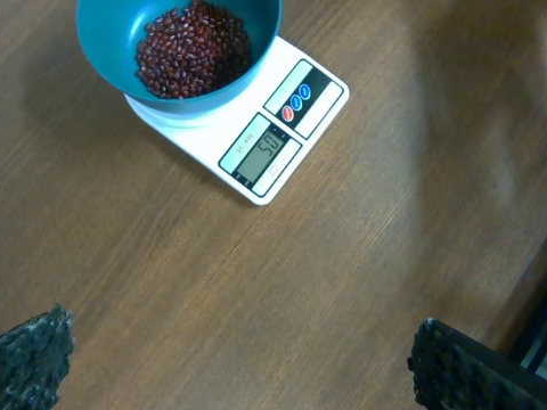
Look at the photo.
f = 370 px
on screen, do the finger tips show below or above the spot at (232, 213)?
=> The finger tips appear below the spot at (232, 213) in the frame.
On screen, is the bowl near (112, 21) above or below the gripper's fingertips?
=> In the image, the bowl near (112, 21) is above the gripper's fingertips.
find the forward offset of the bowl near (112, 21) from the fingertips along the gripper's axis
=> Something like 11.9 in.
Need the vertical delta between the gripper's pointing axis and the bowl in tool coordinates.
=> Around 3.0 in up, I think.
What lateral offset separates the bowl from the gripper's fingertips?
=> Just about 4.9 in to the left.
